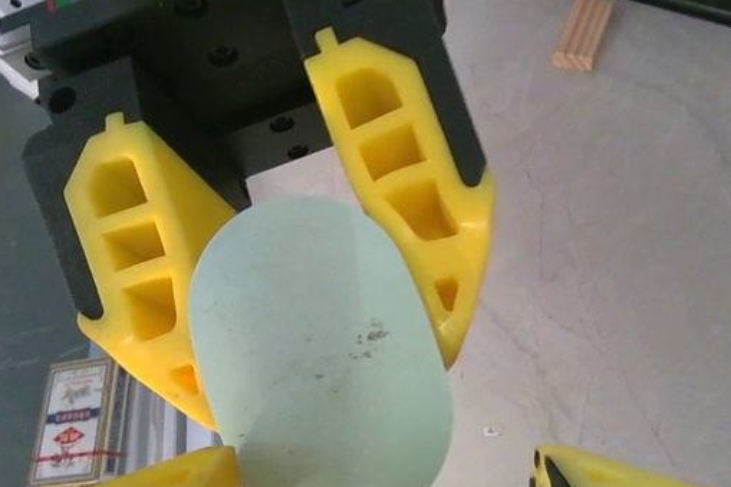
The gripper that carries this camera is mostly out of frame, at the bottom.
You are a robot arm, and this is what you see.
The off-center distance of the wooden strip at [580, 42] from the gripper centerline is 5.8 inches to the right.
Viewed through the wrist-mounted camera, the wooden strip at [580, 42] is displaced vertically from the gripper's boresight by 1.4 inches up.
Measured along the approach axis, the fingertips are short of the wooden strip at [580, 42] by 15.0 inches.
